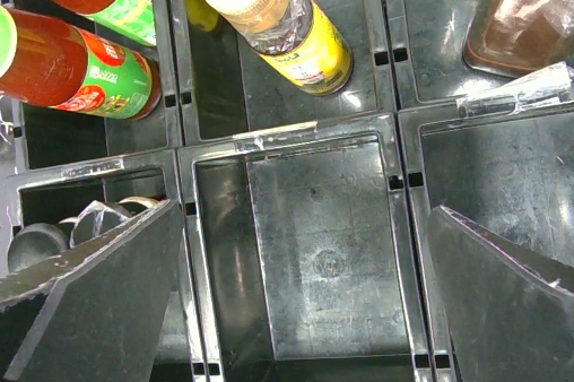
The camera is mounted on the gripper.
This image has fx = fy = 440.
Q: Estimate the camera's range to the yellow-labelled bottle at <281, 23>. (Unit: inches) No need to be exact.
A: 7
